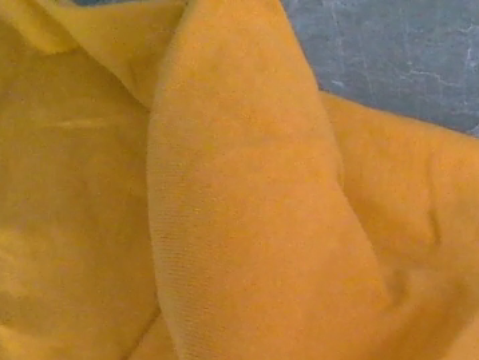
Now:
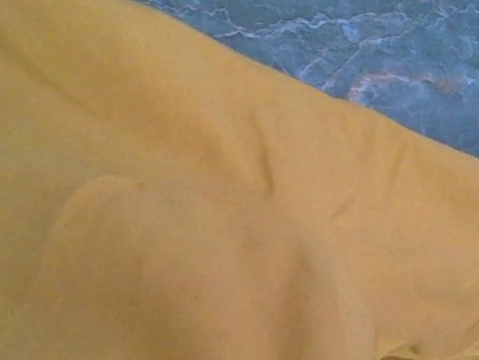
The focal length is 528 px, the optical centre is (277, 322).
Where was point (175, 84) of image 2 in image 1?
[359, 215]
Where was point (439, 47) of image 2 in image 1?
out of view
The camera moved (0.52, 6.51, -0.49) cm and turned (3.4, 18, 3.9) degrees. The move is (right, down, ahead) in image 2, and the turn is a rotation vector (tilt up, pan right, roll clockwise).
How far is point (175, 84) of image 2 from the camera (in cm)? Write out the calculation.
Match in image 1: (359, 215)
Lens distortion: small
With the camera's turn undone = (359, 215) rotated by (-3.4, -18, -3.9) degrees = (185, 248)
Parallax in y = 248 - 84 = 164 px
Pixels from centre = 248 - 322 = -74 px
Depth = (focal length × move down - pixels from centre × move ahead) / parallax = (528 × 6.51 - (-74) × (-0.49)) / 164 = (3437.28 - 36.26) / 164 = 3401.02 / 164 = 20.7 cm
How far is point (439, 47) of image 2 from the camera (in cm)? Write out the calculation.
Match in image 1: out of view, so can't triangulate
Depth by eye ≈ 27.9 cm
